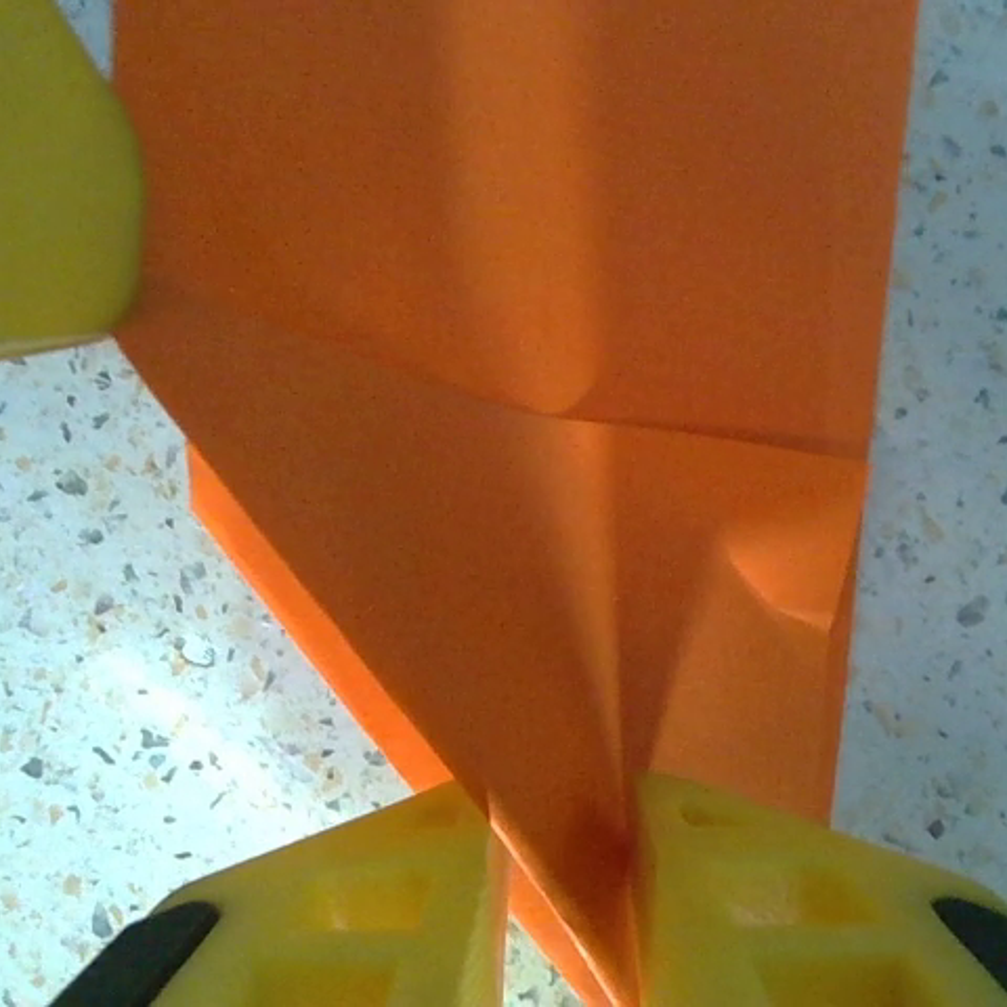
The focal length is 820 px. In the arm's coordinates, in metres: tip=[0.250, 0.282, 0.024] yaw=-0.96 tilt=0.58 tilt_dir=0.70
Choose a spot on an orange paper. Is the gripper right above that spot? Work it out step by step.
Orange paper: at (504, 326)
Spot straight below the gripper: (570, 810)
Offset right in the image: about -0.008 m
Offset up in the image: about 0.060 m
Image right, in the arm's axes = (cos(yaw), sin(yaw)) = (cos(-0.96), sin(-0.96)) = (0.574, -0.819)
Image up, in the arm's axes = (-sin(yaw), cos(yaw)) = (0.819, 0.574)
Move = offset right * image right + offset up * image up = -0.008 * (0.574, -0.819) + 0.060 * (0.819, 0.574) = (0.045, 0.041) m
New position = tip + move = (0.250, 0.282) + (0.045, 0.041) = (0.295, 0.323) m
Distance to move = sqrt(0.045^2 + 0.041^2) = 0.061 m
Lined up (within 0.02 m)? 0.061 >= 0.02, so no
